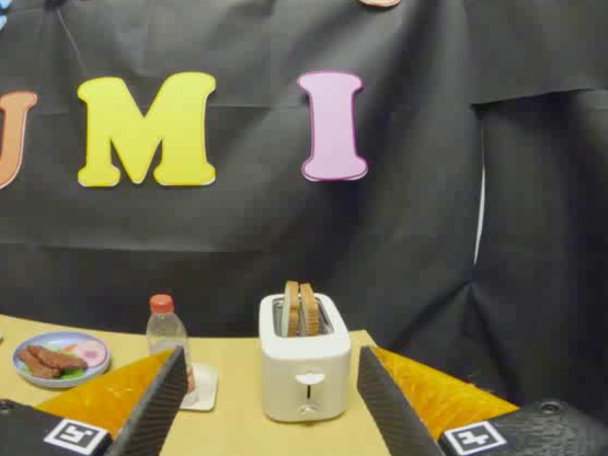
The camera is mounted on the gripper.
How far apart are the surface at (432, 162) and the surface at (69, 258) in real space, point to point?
958 mm
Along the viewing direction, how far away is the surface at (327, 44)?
788 mm
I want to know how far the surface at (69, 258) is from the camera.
738 mm
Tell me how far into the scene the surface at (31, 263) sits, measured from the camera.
714 mm
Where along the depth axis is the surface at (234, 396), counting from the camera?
511 mm
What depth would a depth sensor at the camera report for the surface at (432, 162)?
844 mm
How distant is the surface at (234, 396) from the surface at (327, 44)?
916 mm
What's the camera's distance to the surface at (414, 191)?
864 mm
